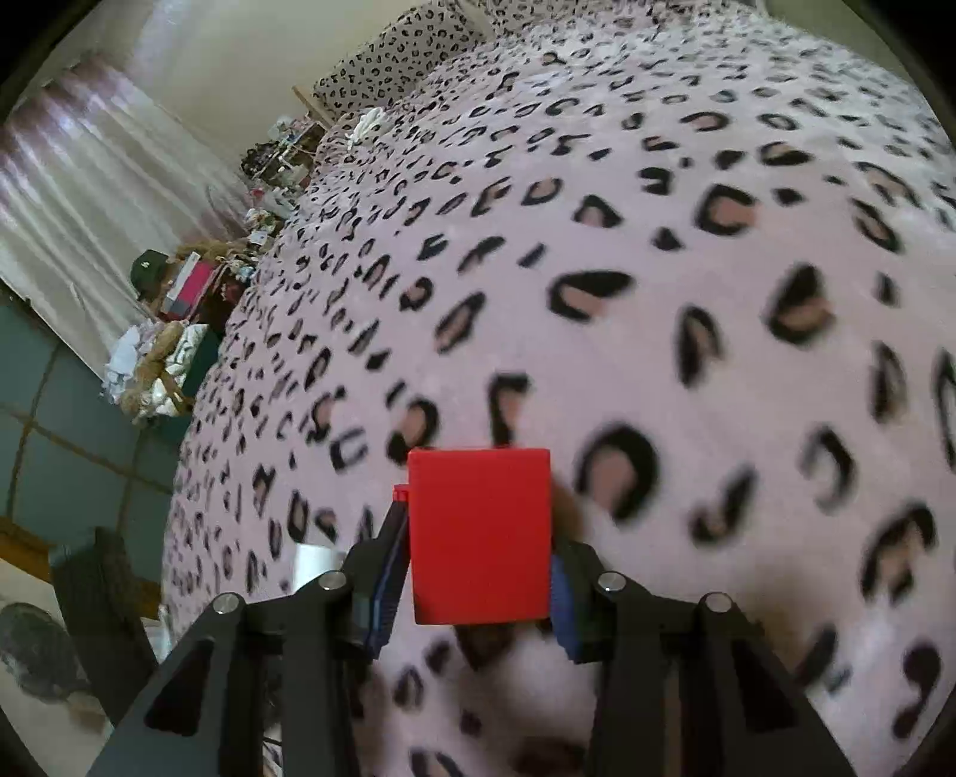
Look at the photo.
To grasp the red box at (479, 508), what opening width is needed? About 3.8 cm
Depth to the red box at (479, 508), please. About 9.5 cm
